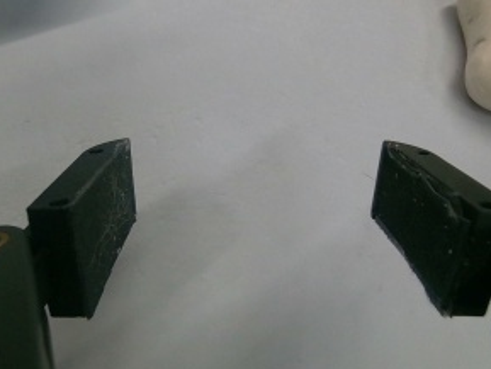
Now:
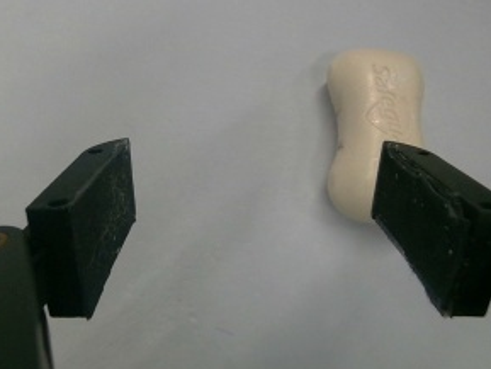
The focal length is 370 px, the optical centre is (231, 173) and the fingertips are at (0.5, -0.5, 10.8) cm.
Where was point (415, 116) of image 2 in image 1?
out of view
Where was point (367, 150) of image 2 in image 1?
out of view
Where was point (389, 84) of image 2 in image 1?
out of view
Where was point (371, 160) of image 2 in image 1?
out of view
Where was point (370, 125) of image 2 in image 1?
out of view
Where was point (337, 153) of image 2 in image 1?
[475, 48]
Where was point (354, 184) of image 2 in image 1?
out of view
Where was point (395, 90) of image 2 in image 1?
out of view
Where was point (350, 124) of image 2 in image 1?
out of view
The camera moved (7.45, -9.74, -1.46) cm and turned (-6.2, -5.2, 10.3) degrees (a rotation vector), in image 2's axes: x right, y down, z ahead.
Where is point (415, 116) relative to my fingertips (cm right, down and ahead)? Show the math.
Same point in image 1: out of view, so can't triangulate
Estimated depth ≈ 17.6 cm
Right of the camera = (x − centre x) × depth ÷ focal length = (415 − 231) × 17.6 ÷ 370 = 8.8 cm
Down from the camera = (y − centre y) × depth ÷ focal length = (116 − 173) × 17.6 ÷ 370 = -2.7 cm
From the fingertips = (right, down, depth) − fingertips = (8.8, -2.7, 17.6) − (0.5, -0.5, 10.8) = (8.3, -2.2, 6.8) cm
Is that point where the fingertips would close? no
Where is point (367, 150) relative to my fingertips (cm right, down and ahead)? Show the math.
Same point in image 1: out of view, so can't triangulate
Estimated depth ≈ 17.0 cm
Right of the camera = (x − centre x) × depth ÷ focal length = (367 − 231) × 17.0 ÷ 370 = 6.2 cm
Down from the camera = (y − centre y) × depth ÷ focal length = (150 − 173) × 17.0 ÷ 370 = -1.1 cm
From the fingertips = (right, down, depth) − fingertips = (6.2, -1.1, 17.0) − (0.5, -0.5, 10.8) = (5.7, -0.6, 6.2) cm
Is that point where the fingertips would close? no
